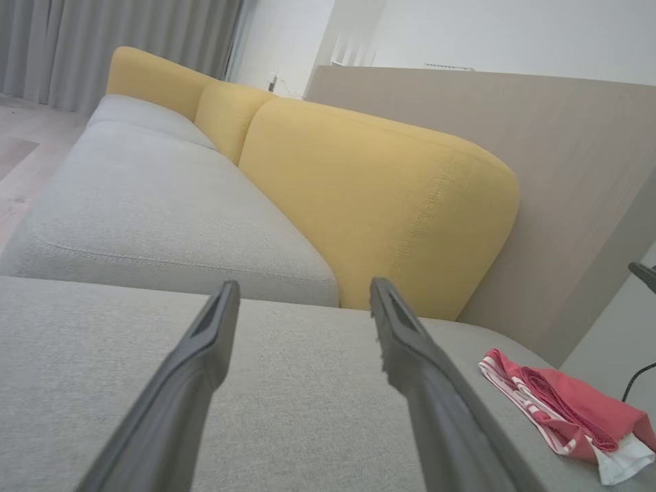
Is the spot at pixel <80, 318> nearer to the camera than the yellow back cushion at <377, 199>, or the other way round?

The spot at pixel <80, 318>.

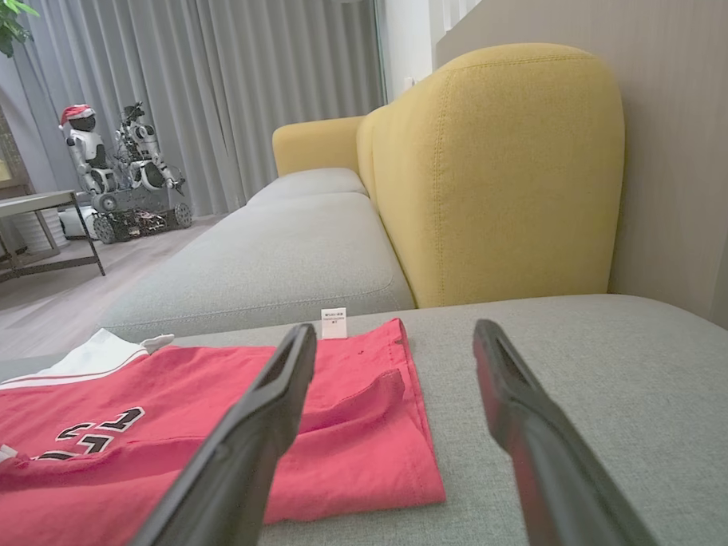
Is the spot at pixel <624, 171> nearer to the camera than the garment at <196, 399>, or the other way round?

The garment at <196, 399>.

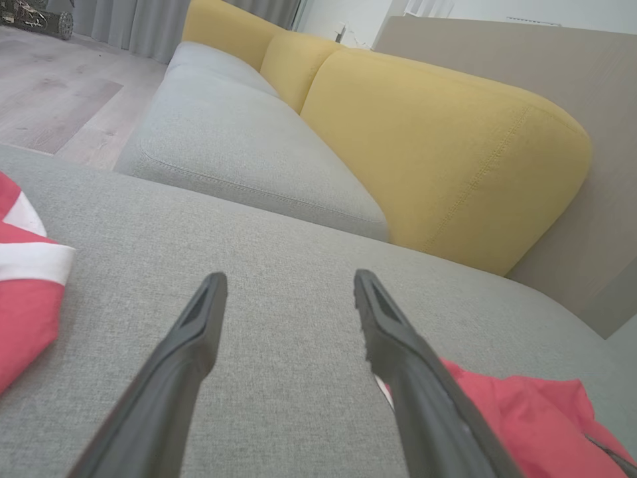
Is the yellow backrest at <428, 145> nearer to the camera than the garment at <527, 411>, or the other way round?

The garment.

